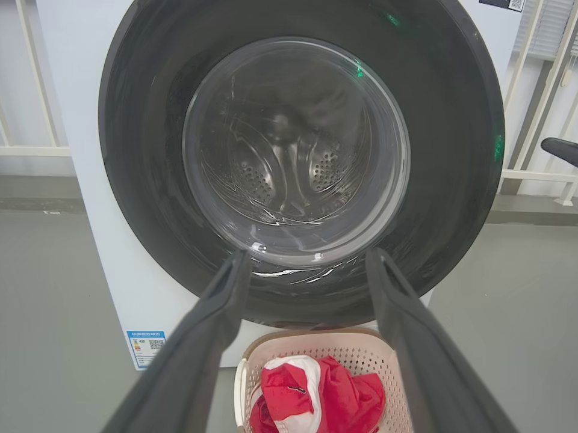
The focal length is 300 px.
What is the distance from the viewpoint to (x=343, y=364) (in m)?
0.61

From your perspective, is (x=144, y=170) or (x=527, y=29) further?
(x=527, y=29)

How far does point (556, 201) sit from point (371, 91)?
1724 millimetres

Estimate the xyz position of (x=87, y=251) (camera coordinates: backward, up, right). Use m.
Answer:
(-1.097, -0.128, -0.728)

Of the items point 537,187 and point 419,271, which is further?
point 537,187

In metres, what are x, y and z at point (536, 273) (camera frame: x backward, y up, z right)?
(-1.043, -0.221, 0.966)

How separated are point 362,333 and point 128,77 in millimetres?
573

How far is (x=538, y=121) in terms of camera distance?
4.483ft

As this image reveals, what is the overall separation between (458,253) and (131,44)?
489mm

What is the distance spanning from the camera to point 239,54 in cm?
38.4

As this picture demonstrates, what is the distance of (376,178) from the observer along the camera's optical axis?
462mm

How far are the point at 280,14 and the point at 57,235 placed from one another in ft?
4.24

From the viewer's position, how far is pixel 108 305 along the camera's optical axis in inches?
33.07

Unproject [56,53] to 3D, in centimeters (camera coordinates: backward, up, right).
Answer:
(-38.2, 20.4, -29.0)

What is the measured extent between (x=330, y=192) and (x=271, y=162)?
0.367 ft

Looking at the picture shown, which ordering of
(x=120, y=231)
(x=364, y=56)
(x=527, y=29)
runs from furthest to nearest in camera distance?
(x=527, y=29) > (x=120, y=231) > (x=364, y=56)

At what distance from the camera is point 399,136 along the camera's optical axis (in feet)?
1.34

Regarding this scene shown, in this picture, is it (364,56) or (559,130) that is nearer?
(364,56)

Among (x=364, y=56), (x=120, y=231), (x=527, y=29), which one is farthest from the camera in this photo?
(x=527, y=29)

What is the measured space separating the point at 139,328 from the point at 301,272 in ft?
1.15

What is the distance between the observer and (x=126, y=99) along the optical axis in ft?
1.23

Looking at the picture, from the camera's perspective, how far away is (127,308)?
55.4 centimetres

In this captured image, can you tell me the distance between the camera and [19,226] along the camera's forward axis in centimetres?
126.6
